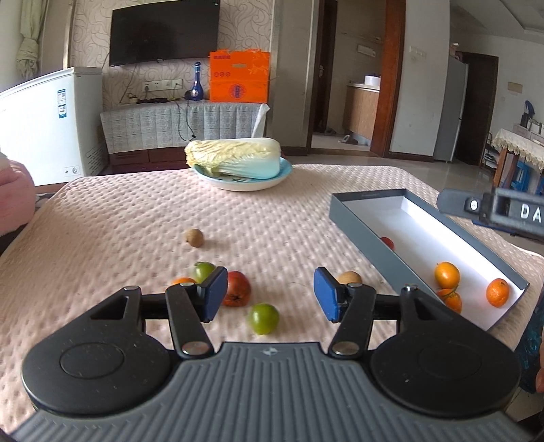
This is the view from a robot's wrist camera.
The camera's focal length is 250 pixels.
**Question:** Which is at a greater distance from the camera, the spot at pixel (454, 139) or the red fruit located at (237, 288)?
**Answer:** spot at pixel (454, 139)

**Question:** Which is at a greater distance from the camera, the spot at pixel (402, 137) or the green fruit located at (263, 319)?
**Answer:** spot at pixel (402, 137)

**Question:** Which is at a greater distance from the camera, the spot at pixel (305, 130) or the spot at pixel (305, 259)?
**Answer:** spot at pixel (305, 130)

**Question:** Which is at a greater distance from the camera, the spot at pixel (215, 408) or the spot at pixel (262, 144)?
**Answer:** spot at pixel (262, 144)

